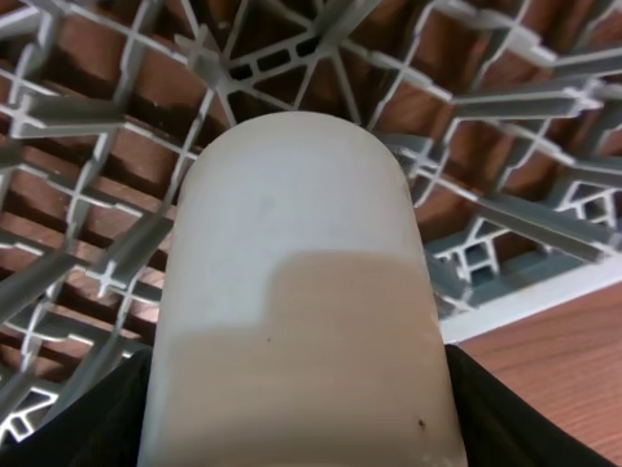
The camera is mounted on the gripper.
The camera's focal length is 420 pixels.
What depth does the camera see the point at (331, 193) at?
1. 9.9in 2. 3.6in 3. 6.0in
2
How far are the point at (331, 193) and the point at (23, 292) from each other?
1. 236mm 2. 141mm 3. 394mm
2
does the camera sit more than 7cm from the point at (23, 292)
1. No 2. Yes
2
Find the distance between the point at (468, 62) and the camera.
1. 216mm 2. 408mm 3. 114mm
1
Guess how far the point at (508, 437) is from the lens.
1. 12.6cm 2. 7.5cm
2
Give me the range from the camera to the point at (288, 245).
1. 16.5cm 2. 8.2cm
2
